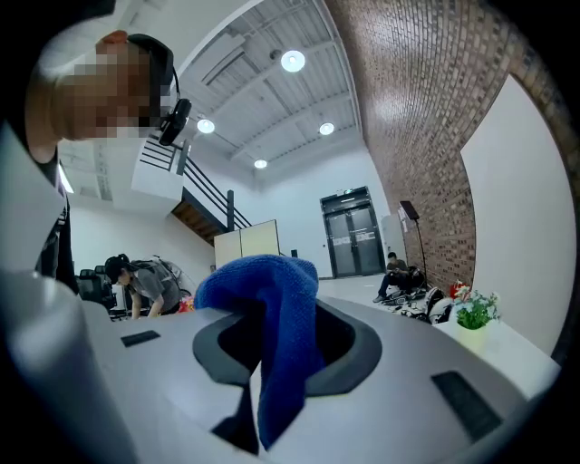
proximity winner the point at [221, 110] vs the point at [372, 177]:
The point at [221, 110].
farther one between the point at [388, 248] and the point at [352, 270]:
The point at [352, 270].
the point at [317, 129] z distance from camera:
16.6 feet.
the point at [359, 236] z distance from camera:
15.8 feet.
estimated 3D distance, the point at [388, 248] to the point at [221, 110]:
22.5 feet.
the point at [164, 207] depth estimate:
8.5 feet.
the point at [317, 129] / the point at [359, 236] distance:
15.8 feet.
